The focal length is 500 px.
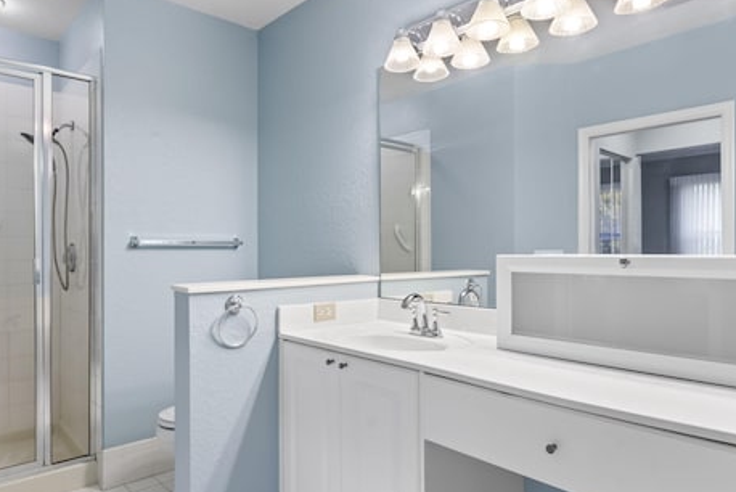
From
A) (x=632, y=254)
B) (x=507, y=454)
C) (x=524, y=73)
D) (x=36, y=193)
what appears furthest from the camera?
(x=36, y=193)

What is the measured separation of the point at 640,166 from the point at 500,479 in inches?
39.5

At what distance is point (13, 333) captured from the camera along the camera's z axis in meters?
2.50

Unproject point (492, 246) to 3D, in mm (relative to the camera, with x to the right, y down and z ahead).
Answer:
(427, 4, 1766)

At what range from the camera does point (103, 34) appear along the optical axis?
7.95 feet

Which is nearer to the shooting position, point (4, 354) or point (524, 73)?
point (524, 73)

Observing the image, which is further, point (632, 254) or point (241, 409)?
point (241, 409)

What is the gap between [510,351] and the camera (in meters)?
1.55

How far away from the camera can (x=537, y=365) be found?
137cm

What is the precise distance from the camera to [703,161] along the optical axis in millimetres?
1327

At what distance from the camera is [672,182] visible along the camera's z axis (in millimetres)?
1373

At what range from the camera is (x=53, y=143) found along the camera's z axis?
2.45 meters

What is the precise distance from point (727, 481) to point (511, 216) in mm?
987

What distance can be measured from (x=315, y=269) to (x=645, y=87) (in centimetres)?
161

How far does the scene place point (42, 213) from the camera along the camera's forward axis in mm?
2429

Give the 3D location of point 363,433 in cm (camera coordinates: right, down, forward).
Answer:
(-1, 55, 148)

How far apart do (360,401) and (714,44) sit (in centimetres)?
132

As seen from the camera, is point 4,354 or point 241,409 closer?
point 241,409

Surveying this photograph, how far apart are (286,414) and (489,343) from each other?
0.75 metres

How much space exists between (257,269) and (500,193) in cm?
167

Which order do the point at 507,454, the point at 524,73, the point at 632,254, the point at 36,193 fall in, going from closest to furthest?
the point at 507,454 < the point at 632,254 < the point at 524,73 < the point at 36,193

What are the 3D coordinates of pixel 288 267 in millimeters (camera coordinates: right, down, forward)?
(-440, 120, 2737)

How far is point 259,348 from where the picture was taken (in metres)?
1.79
